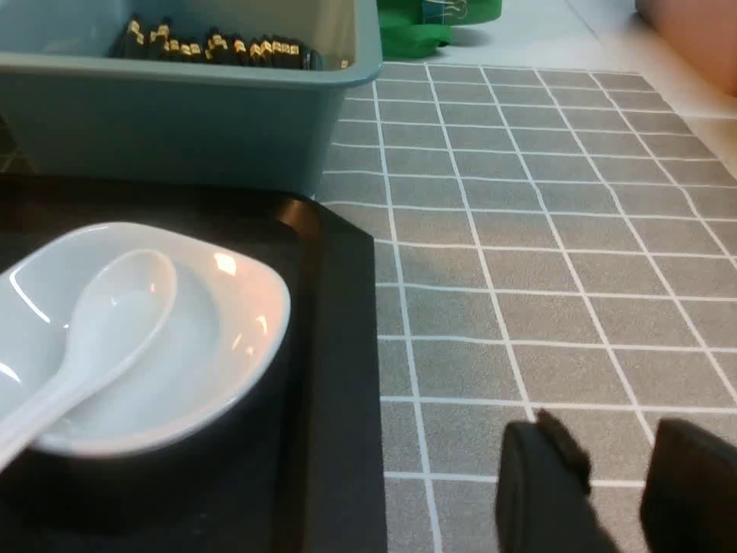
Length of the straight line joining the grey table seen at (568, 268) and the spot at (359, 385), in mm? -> roughly 176 millimeters
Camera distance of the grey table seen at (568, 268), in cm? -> roughly 38.8 centimeters
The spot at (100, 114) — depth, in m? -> roughly 0.357 meters
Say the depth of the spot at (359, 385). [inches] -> roughly 10.3 inches
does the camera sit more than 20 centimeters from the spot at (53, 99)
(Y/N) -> Y
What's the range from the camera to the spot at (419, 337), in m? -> roughly 0.333 meters
